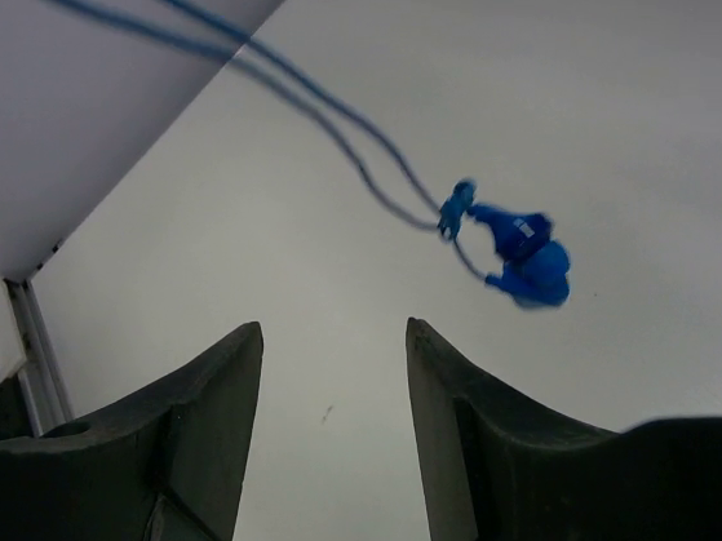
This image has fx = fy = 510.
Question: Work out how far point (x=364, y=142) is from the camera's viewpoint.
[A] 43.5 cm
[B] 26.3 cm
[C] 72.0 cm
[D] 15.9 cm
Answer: [A]

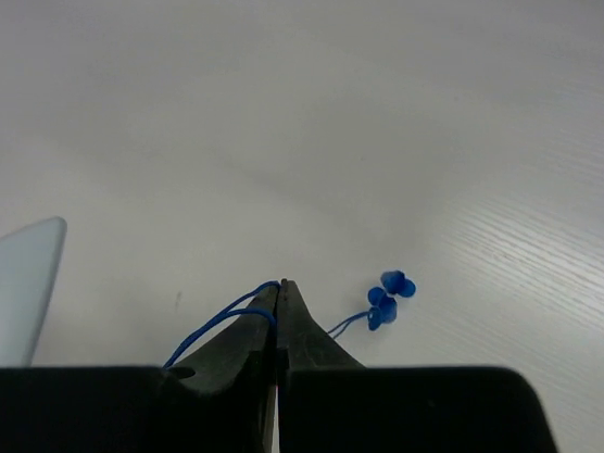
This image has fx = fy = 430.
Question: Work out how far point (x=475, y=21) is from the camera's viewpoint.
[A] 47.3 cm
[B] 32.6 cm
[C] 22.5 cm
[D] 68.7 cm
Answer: [B]

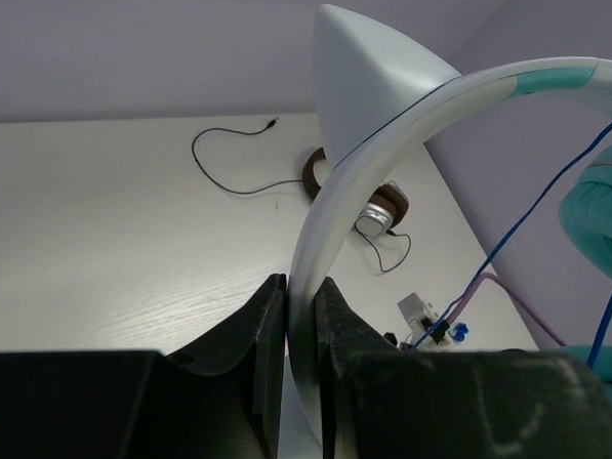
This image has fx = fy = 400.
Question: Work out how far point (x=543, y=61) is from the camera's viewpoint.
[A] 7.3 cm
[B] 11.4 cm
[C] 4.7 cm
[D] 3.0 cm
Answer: [B]

